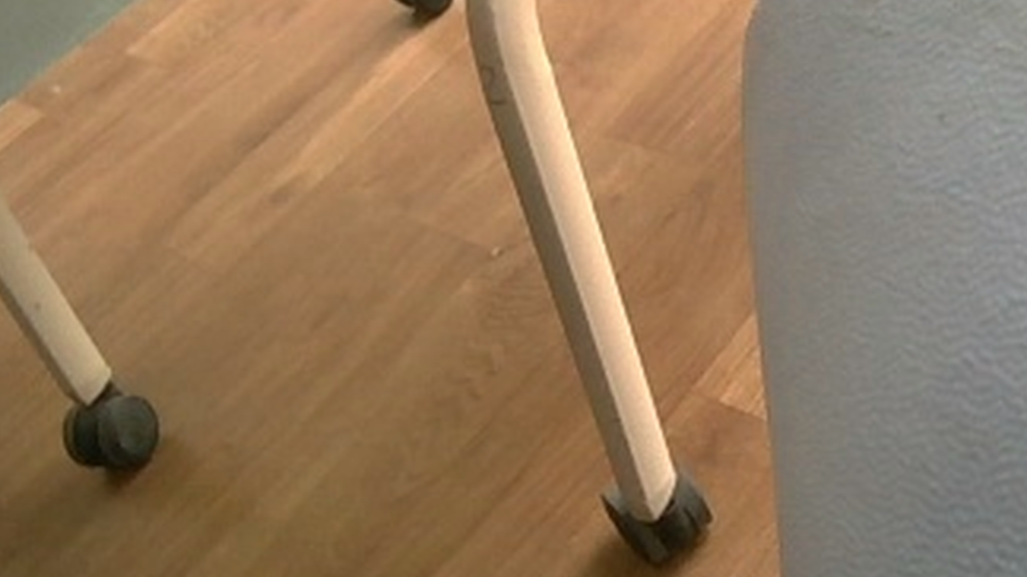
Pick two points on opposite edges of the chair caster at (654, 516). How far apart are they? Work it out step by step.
Actual span ≈ 5.1 cm
Edge pixels: (622, 537), (699, 489)
Apparent span = √((699 - 622)² + (537 - 489)²) = 91 px
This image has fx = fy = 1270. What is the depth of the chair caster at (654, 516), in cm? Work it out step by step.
Distance = focal length × actual span / apparent span = 1270 × 5.1 / 91 = 71.2 cm
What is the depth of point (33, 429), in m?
0.965
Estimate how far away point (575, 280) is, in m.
0.581
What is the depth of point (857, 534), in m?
0.078
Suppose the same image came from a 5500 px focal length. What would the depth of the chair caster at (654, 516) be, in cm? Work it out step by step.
Distance = focal length × actual span / apparent span = 5500 × 5.1 / 91 = 308.2 cm
